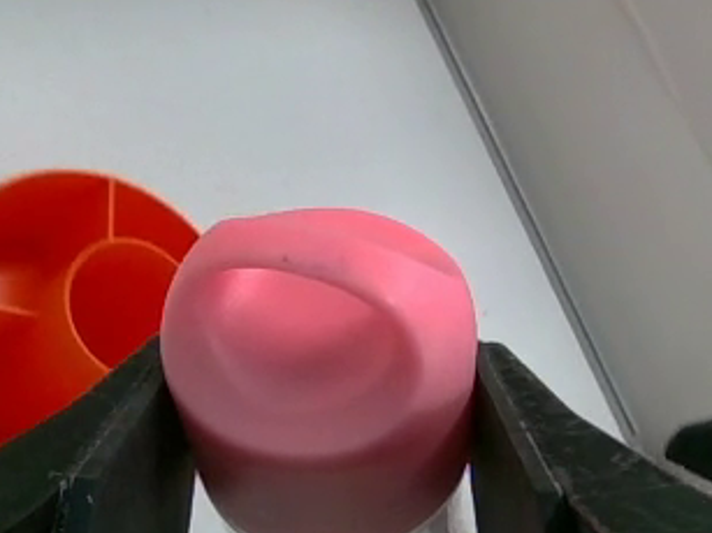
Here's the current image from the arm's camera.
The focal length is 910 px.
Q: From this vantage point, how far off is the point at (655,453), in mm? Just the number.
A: 854
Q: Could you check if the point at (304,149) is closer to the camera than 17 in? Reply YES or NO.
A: NO
